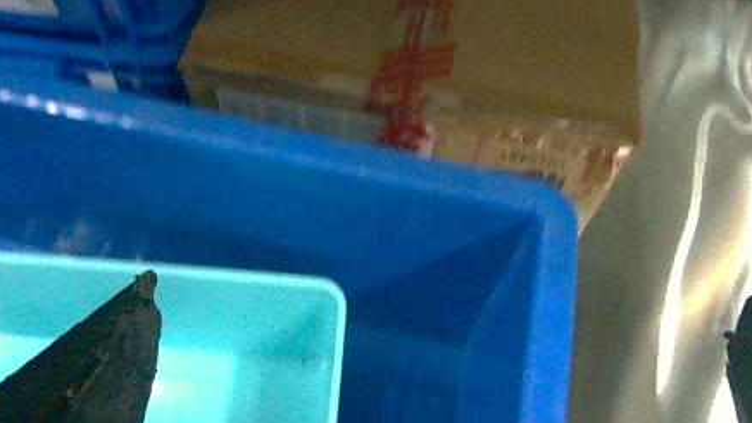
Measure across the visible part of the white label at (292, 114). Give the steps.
True size ≈ 13.6 cm
Edges: (219, 102), (379, 130)
Apparent size = √((379 − 219)² + (130 − 102)²) = 162 px
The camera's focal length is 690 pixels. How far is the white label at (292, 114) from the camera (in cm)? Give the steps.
Distance = focal length × true size ÷ apparent size = 690 × 13.6 ÷ 162 = 57.9 cm
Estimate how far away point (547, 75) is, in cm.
58.3
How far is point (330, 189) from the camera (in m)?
0.32
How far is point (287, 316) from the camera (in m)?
0.37
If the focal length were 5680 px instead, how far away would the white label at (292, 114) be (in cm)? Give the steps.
Distance = focal length × true size ÷ apparent size = 5680 × 13.6 ÷ 162 = 476.8 cm
